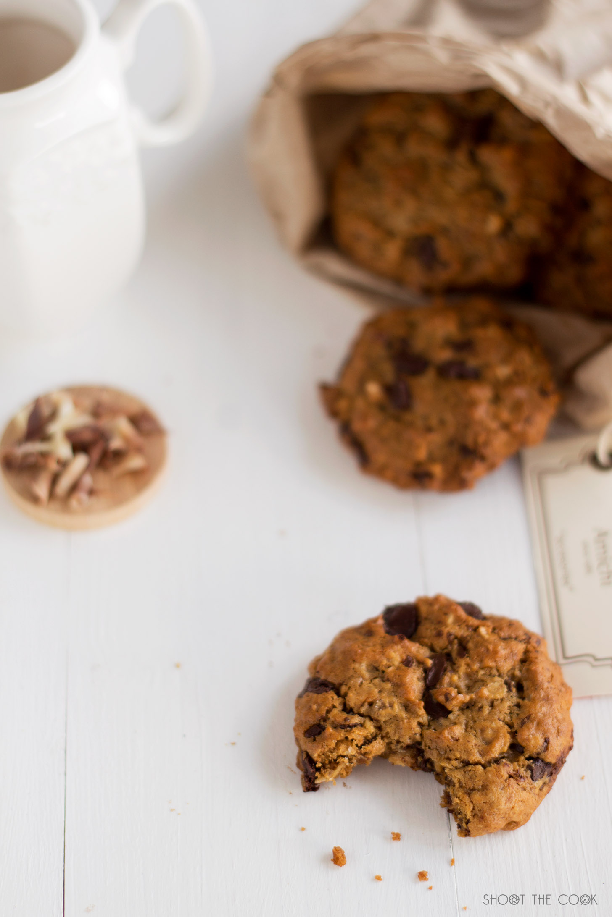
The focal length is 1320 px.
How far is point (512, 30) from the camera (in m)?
0.424
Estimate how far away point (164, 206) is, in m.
0.507
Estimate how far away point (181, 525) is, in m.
0.442
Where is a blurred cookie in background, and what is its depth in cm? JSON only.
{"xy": [449, 190], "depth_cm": 45.7}
